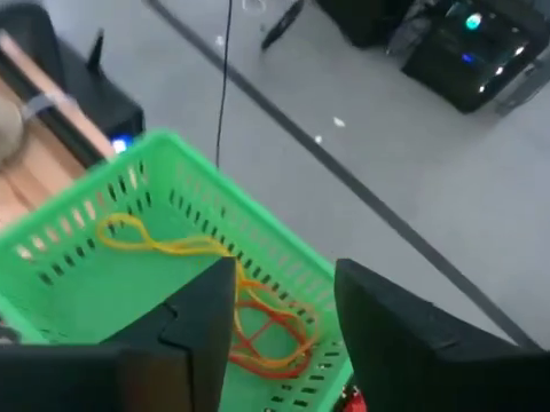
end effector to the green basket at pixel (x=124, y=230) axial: 106 mm
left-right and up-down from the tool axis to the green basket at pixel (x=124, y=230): 90 mm left, 35 mm down
